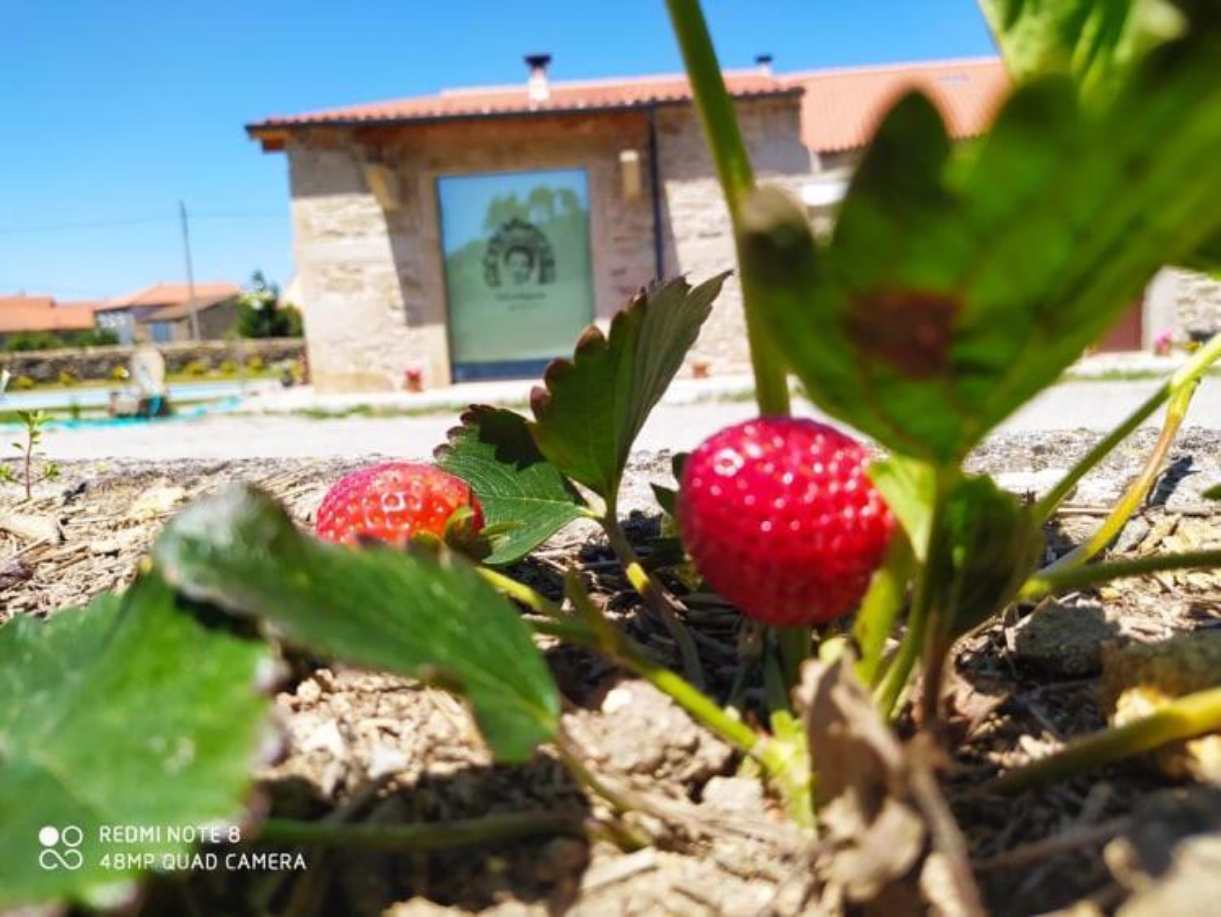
### If I'm looking through this camera, how far away is the red strawberry at pixel (x=783, y=518)? Round it.
21 cm or so.

### Find the real distance, not the image one, between the surface at (x=756, y=223) and the small rock at pixel (x=1065, y=639). Round it.
They're about 8 cm apart.

### Quick sanity check: the small rock at pixel (x=1065, y=639) more than 9.5 cm out from the camera? (Y/N)
Y

### How far is the green strawberry leaf at pixel (x=368, y=609) from where the picture was taken? Round it.
Its depth is about 20 cm.

### Report the depth value at the surface at (x=876, y=264). Round it.
20 cm.

### Along the viewing direction, how far away is the surface at (x=756, y=223)? Round it.
Roughly 20 cm.

### Could you tell me how far apart the green strawberry leaf at pixel (x=368, y=609) and the red strawberry at pixel (x=783, y=518) really are? Round it.
Around 6 cm.

### Let me know the depth of the surface at (x=1055, y=202). Round it.
The surface at (x=1055, y=202) sits about 20 cm away.

